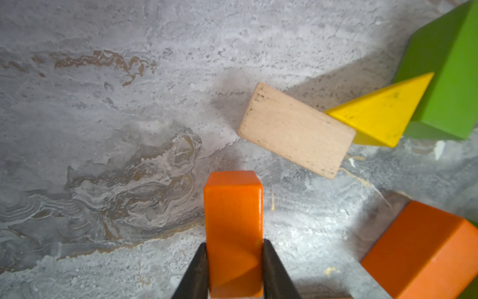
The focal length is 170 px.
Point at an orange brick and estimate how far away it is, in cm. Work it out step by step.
Pixel: (233, 189)
Edges: (206, 234), (262, 233)
Size in pixels = √((262 − 206)² + (234 − 233)²) = 56 px
Real size ≈ 2.8 cm
Distance from the camera = focal length × real size ÷ size in pixels = 170 × 2.8 ÷ 56 = 8.5 cm
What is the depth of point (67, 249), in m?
0.13
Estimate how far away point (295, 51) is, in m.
0.11
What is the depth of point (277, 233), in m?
0.12
